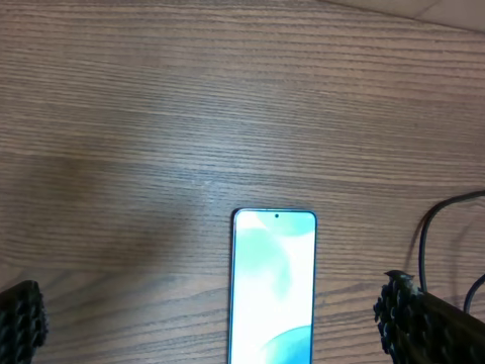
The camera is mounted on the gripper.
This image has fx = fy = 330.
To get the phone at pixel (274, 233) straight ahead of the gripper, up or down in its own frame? Down.
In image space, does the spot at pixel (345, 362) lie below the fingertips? Yes.
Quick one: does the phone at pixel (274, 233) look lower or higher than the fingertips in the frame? Higher.
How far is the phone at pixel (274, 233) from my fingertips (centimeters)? 19.5 centimeters.
